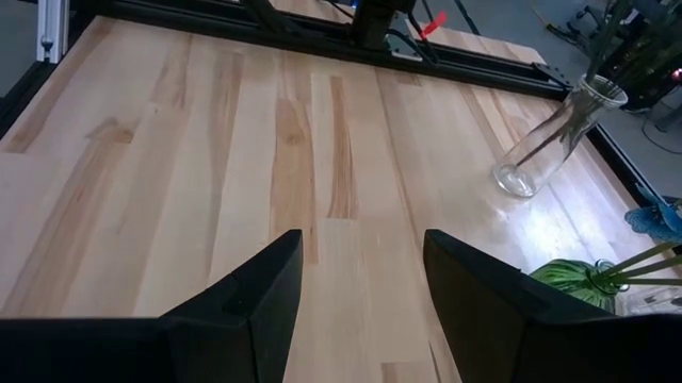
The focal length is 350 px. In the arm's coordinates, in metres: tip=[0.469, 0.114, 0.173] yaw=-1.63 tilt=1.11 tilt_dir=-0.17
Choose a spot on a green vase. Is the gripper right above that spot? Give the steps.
Green vase: at (569, 276)
Spot straight below the gripper: below the picture
Error right in the picture ≈ 0.211 m
Error up in the picture ≈ 0.078 m
Picture right, in the arm's axes = (cos(yaw), sin(yaw)) = (cos(-1.63), sin(-1.63)) = (-0.059, -0.998)
Picture up, in the arm's axes = (-sin(yaw), cos(yaw)) = (0.998, -0.059)
Move = error right * picture right + error up * picture up = 0.211 * (-0.059, -0.998) + 0.078 * (0.998, -0.059) = (0.065, -0.215) m
New position = tip + move = (0.469, 0.114) + (0.065, -0.215) = (0.534, -0.101) m
Distance to move = sqrt(0.065^2 + (-0.215)^2) = 0.225 m
Lined up (within 0.02 m)? 0.225 >= 0.02, so no
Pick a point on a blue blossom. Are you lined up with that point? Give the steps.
Blue blossom: at (654, 219)
Spot straight below the gripper: below the picture
Error right in the picture ≈ 0.157 m
Error up in the picture ≈ 0.046 m
Picture right, in the arm's axes = (cos(yaw), sin(yaw)) = (cos(-1.63), sin(-1.63)) = (-0.059, -0.998)
Picture up, in the arm's axes = (-sin(yaw), cos(yaw)) = (0.998, -0.059)
Move = error right * picture right + error up * picture up = 0.157 * (-0.059, -0.998) + 0.046 * (0.998, -0.059) = (0.037, -0.159) m
New position = tip + move = (0.469, 0.114) + (0.037, -0.159) = (0.506, -0.045) m
Distance to move = sqrt(0.037^2 + (-0.159)^2) = 0.163 m
Lined up (within 0.02 m)? 0.163 >= 0.02, so no
